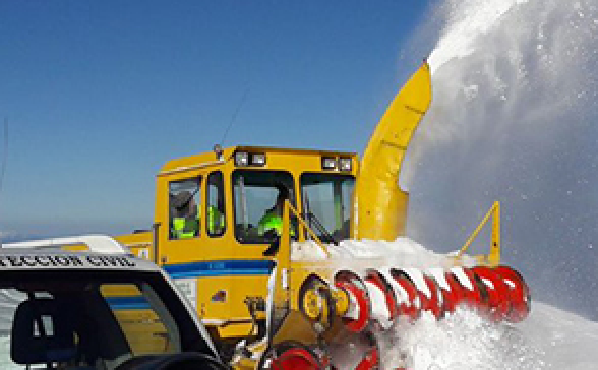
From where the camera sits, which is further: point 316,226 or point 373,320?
point 316,226

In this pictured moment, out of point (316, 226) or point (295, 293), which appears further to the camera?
point (316, 226)

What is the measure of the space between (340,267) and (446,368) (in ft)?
4.21

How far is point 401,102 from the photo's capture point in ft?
31.9

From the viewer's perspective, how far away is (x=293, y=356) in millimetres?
8122

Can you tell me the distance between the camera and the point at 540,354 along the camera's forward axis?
9.43 m

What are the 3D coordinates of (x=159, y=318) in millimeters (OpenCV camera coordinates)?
(-596, 571, 4120)

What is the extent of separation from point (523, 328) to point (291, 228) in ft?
8.79

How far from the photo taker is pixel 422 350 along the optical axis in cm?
840

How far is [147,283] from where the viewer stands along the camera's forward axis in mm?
4055

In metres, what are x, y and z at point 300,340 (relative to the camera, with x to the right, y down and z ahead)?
(0.01, 1.36, 8.36)

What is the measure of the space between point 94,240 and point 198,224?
560cm

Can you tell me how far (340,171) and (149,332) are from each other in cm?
668

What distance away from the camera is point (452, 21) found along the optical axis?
39.2ft

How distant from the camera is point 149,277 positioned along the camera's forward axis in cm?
406

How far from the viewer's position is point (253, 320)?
957cm

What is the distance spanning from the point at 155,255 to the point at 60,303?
6.82m

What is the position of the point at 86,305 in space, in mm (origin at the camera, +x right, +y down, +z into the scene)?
(-846, 483, 3838)

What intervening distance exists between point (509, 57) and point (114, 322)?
8.51 metres

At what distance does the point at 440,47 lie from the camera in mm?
11297
